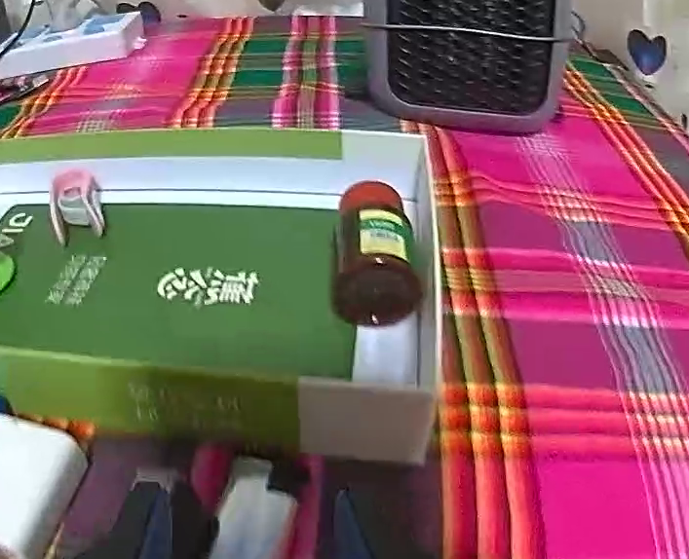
How far is the spot at pixel <351, 358> from where the picture was taken? No need to be exact. Say it as you would aloud. twenty-one centimetres
How far is the white charger seen at <14, 486> from where the picture was taken? No need to be exact. Say it as you would aloud. fourteen centimetres
How far is the grey heater seen at <472, 18> from where the picture was taken? No need to be exact. Say it as you would aloud. thirty centimetres
